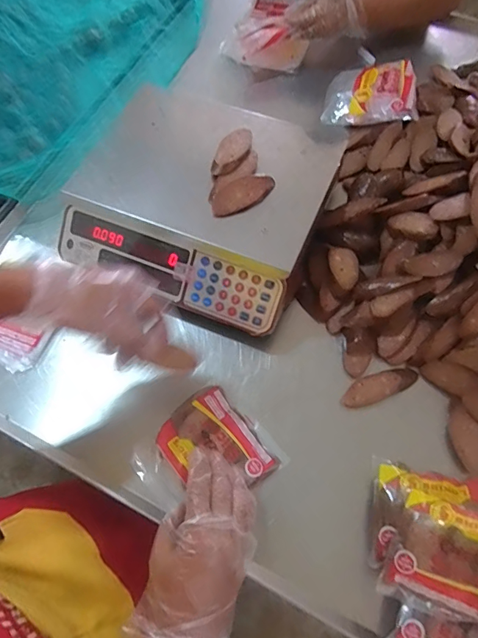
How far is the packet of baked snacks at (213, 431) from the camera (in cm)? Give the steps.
Edges: (164, 507), (255, 422)
Actual span ≈ 16.0 cm
Span in the image = √((255 - 164)² + (507 - 422)²) = 125 px
Focal length ≈ 430 px
Distance from the camera = focal length × actual span / span in the image = 430 × 16.0 / 125 = 55.0 cm
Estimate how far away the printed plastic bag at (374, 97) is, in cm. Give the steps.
Edges: (324, 101), (415, 89)
Actual span ≈ 16.6 cm
Span in the image = √((415 - 324)² + (101 - 89)²) = 92 px
Distance from the camera = focal length × actual span / span in the image = 430 × 16.6 / 92 = 77.6 cm
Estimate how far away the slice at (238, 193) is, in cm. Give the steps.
Edges: (211, 209), (274, 180)
Actual span ≈ 9.6 cm
Span in the image = √((274 - 211)² + (209 - 180)²) = 69 px
Distance from the camera = focal length × actual span / span in the image = 430 × 9.6 / 69 = 59.8 cm
